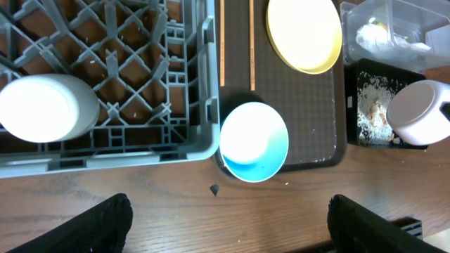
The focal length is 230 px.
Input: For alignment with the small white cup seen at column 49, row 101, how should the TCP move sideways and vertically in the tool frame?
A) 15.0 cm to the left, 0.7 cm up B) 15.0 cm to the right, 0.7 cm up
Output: A)
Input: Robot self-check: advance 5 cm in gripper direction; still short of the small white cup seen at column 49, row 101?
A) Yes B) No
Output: A)
